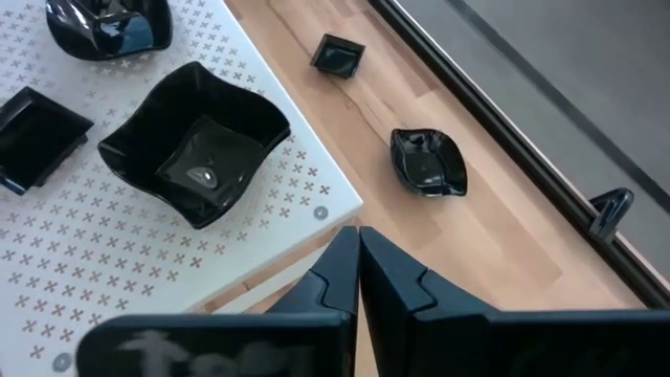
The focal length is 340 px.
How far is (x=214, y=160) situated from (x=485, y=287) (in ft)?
1.021

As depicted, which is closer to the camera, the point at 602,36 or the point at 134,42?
the point at 134,42

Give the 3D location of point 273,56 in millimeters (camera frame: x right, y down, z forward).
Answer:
(-84, -183, 480)

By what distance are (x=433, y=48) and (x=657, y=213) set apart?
1499 mm

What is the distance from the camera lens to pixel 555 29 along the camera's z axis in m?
1.741

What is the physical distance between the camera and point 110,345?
0.117 feet

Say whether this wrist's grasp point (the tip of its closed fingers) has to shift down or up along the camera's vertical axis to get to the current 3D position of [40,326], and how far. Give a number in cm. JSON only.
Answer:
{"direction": "down", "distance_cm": 6.3}

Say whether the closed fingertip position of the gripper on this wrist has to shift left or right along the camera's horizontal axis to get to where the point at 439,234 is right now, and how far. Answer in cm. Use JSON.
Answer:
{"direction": "right", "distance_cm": 11.1}

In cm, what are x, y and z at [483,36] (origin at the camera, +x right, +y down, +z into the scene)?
(74.6, -74.6, 168.5)

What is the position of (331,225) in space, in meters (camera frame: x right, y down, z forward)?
(-0.001, 0.027, 0.235)

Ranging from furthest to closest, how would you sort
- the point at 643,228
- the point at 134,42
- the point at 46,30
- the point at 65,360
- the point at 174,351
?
1. the point at 643,228
2. the point at 46,30
3. the point at 134,42
4. the point at 65,360
5. the point at 174,351

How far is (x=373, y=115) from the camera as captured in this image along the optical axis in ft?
1.477

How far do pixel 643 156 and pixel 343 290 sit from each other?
1952 mm

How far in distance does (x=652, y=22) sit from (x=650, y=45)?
0.176 meters

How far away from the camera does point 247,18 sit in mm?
505

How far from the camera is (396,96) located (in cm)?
46.4

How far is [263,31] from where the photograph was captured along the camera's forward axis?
1.629ft

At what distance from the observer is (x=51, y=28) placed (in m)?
0.245

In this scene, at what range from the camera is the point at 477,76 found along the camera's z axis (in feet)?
5.165

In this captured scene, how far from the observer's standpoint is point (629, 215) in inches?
53.16

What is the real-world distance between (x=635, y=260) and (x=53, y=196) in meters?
0.548

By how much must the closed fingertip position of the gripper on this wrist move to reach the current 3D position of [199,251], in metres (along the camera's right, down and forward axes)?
(-0.096, 0.024, 0.109)

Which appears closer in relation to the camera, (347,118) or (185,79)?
(185,79)

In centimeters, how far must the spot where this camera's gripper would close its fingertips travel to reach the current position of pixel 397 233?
29.0

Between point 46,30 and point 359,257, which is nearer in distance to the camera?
point 359,257

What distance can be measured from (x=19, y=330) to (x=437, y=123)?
0.441m

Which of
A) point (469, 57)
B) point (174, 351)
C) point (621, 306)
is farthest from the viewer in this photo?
point (469, 57)
